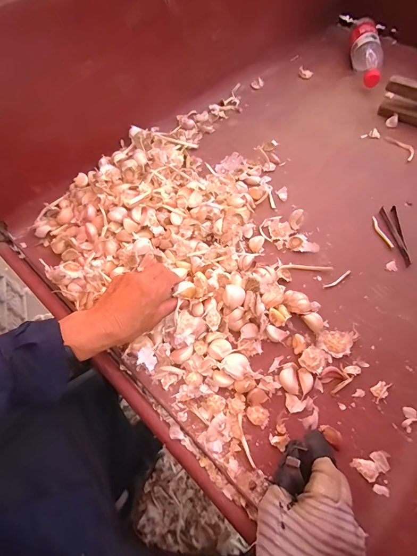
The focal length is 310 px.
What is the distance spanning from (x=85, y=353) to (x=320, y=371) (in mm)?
271

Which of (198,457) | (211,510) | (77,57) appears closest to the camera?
(198,457)

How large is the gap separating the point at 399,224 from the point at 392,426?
0.999 ft

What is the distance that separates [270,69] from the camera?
745 mm

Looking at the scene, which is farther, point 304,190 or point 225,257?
point 304,190

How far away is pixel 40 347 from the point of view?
284 mm

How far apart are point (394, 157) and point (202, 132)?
1.236ft

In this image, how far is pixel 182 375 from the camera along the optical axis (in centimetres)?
38.1

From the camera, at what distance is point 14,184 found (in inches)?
19.16

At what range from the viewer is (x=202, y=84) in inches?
25.08

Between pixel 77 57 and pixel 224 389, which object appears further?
pixel 77 57

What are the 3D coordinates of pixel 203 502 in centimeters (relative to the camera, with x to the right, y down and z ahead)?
(-0.9, 45.3, 62.2)

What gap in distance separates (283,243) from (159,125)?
0.36 m

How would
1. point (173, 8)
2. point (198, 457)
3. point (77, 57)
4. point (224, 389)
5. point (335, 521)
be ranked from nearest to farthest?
point (335, 521) < point (198, 457) < point (224, 389) < point (77, 57) < point (173, 8)

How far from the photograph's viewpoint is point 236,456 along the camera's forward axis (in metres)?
0.33

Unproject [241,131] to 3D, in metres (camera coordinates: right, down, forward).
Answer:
(0.069, -0.307, 0.647)

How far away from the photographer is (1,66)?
1.265 ft

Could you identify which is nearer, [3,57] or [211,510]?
[3,57]

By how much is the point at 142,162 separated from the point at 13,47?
0.730 feet

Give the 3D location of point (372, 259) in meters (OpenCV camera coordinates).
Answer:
(0.242, -0.027, 0.455)

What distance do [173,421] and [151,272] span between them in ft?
0.57

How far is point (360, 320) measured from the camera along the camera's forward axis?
0.40m

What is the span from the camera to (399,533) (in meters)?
0.27
